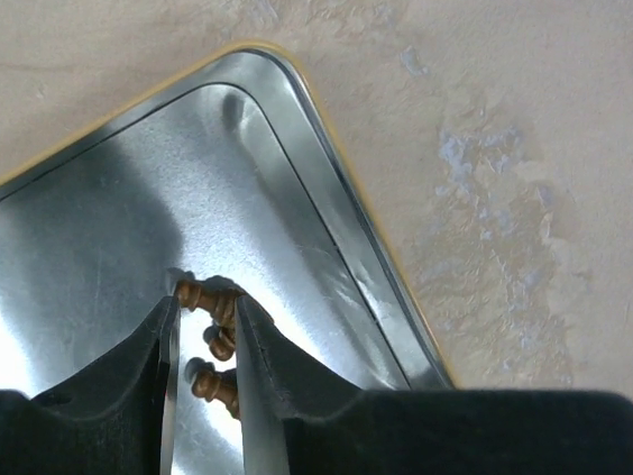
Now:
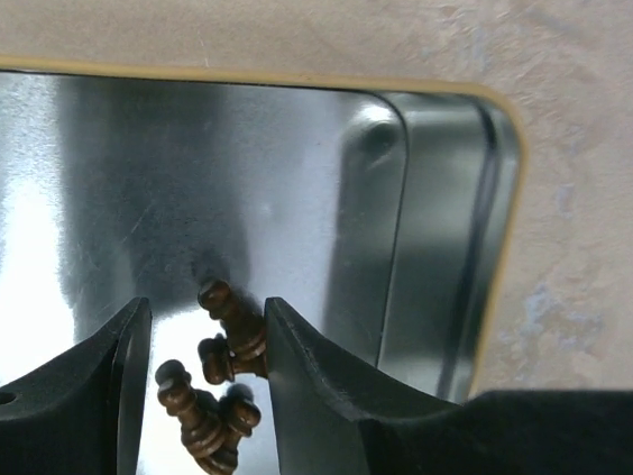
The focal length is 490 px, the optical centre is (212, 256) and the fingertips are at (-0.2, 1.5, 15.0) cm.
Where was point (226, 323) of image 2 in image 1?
[206, 309]
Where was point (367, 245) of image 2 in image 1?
[277, 187]
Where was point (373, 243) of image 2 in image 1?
[280, 183]
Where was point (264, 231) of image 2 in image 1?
[193, 226]
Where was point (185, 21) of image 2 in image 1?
[46, 122]
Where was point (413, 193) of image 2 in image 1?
[280, 129]
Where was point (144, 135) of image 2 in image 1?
[65, 214]
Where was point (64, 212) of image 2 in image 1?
[43, 300]
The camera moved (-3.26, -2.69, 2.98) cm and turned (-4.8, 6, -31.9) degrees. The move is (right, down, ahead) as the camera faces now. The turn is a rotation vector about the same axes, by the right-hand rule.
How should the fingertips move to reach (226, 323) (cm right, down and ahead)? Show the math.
Match in image 1: (206, 309)
Lens distortion: small
Without the rotation = (206, 309) rotated by (4.8, -6, 31.9) degrees = (141, 245)
Shift in x = 141 - 226 = -85 px
Pixels from centre = 141 - 212 = -71 px
Depth = (focal length · move right - pixels from centre · move ahead) / shift = (490 · (-3.26) - (-71) · 2.98) / (-85) = (-1597.4 - (-211.58)) / (-85) = -1385.82 / (-85) = 16.3 cm
Right of the camera = (x - centre x) · depth / focal length = (226 - 212) · 16.3 / 490 = 0.5 cm
Down from the camera = (y - centre y) · depth / focal length = (323 - 256) · 16.3 / 490 = 2.2 cm
From the fingertips = (right, down, depth) - fingertips = (0.5, 2.2, 16.3) - (-0.2, 1.5, 15.0) = (0.7, 0.7, 1.3) cm
Would closing now pinch that exact spot? maybe
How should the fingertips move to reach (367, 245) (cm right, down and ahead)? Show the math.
Match in image 1: (277, 187)
Lens distortion: small
Without the rotation = (277, 187) rotated by (4.8, -6, 31.9) degrees = (266, 179)
Shift in x = 266 - 367 = -101 px
Pixels from centre = 266 - 212 = 54 px
Depth = (focal length · move right - pixels from centre · move ahead) / shift = (490 · (-3.26) - 54 · 2.98) / (-101) = (-1597.4 - 160.92) / (-101) = -1758.32 / (-101) = 17.4 cm
Right of the camera = (x - centre x) · depth / focal length = (367 - 212) · 17.4 / 490 = 5.5 cm
Down from the camera = (y - centre y) · depth / focal length = (245 - 256) · 17.4 / 490 = -0.4 cm
From the fingertips = (right, down, depth) - fingertips = (5.5, -0.4, 17.4) - (-0.2, 1.5, 15.0) = (5.7, -1.9, 2.4) cm
Would closing now pinch that exact spot? no
